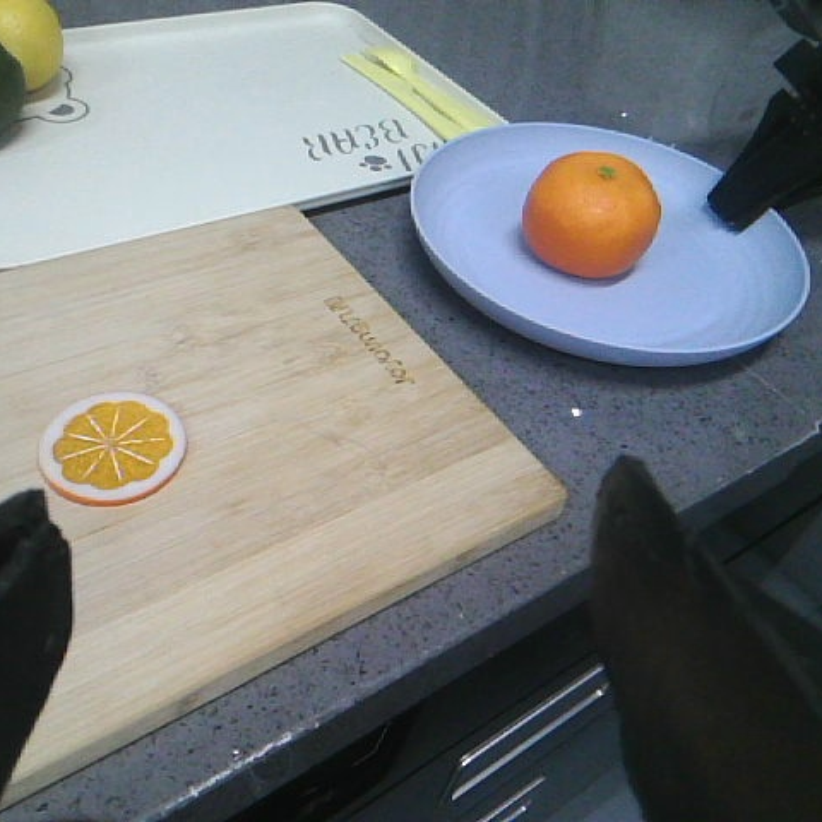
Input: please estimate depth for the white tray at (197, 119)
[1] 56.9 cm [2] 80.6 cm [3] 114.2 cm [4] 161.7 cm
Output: [1] 56.9 cm
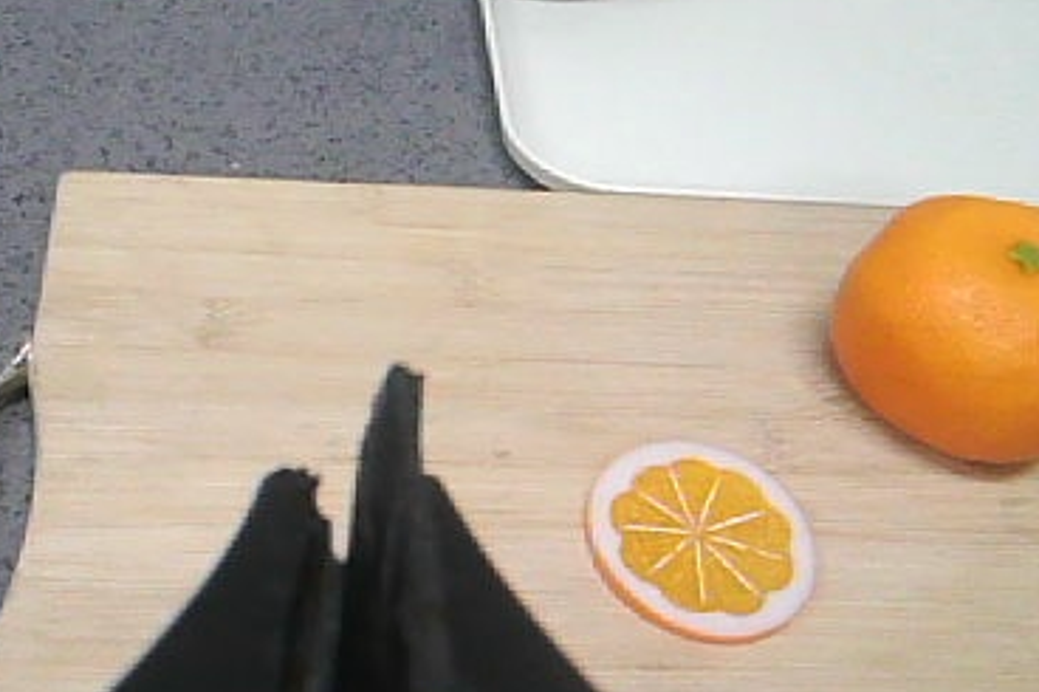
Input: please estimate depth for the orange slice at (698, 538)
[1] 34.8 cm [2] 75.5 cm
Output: [1] 34.8 cm
